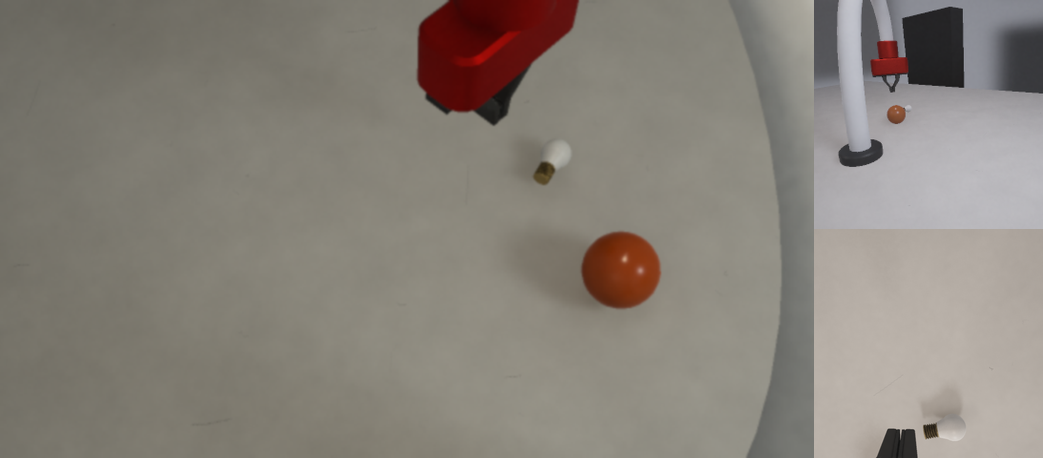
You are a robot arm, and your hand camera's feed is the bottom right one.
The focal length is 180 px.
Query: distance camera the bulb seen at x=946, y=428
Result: ~16.6 cm
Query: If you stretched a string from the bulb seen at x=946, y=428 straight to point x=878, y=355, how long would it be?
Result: ~9.4 cm
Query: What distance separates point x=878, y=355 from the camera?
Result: ~16.5 cm
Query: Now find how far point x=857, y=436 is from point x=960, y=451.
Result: ~11.6 cm
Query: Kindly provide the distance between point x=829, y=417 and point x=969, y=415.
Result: ~15.0 cm
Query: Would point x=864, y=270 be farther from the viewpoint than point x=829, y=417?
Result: no
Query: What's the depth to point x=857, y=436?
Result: ~19.0 cm
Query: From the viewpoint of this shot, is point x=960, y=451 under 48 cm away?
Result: yes
